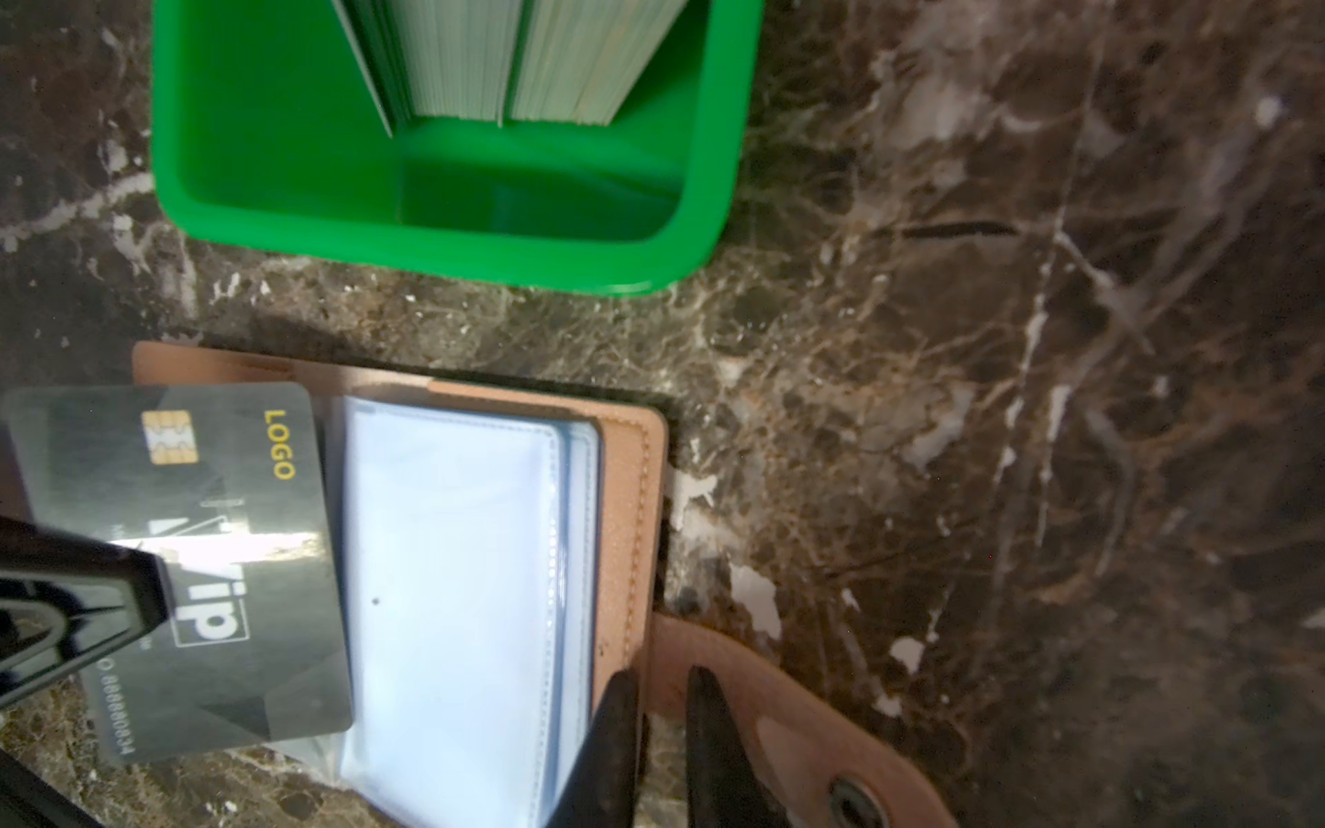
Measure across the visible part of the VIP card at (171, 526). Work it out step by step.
Physical size ≈ 8.3 cm
Edge pixels: (151, 386), (203, 751)
Size in pixels = √((203 - 151)² + (751 - 386)²) = 369 px
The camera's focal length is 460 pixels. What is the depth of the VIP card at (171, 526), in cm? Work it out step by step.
Distance = focal length · physical size / size in pixels = 460 · 8.3 / 369 = 10.3 cm
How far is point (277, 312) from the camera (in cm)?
12.6
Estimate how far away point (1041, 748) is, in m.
0.08
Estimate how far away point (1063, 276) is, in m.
0.07
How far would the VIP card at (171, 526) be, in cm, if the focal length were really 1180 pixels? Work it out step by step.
Distance = focal length · physical size / size in pixels = 1180 · 8.3 / 369 = 26.5 cm
